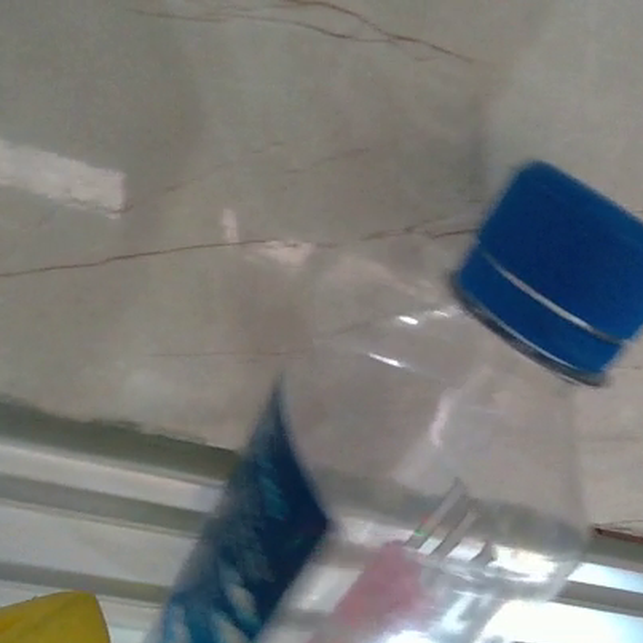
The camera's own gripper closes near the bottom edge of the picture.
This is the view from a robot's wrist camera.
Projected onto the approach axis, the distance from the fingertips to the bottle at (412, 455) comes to 50 mm.
